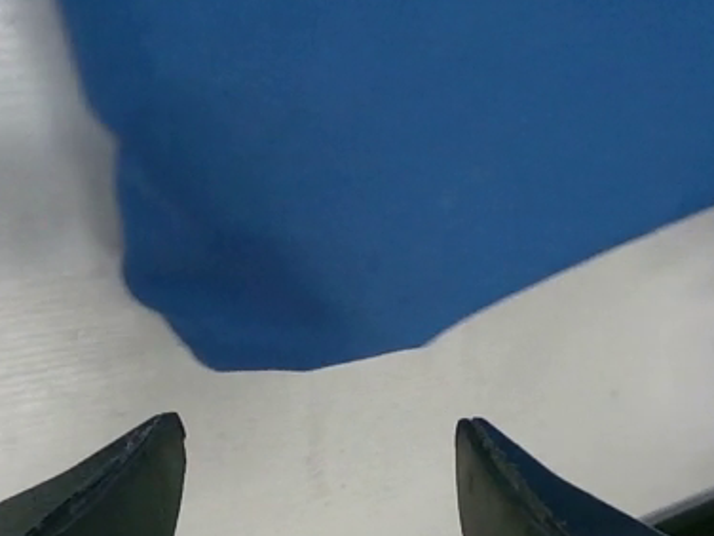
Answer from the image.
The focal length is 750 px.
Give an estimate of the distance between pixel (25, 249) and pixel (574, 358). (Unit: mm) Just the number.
277
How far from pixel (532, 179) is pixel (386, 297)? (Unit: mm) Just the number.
66
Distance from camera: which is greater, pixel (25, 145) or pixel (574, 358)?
pixel (574, 358)
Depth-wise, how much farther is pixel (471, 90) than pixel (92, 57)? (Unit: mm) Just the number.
52
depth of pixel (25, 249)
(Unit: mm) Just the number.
256
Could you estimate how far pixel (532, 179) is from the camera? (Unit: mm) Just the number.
253
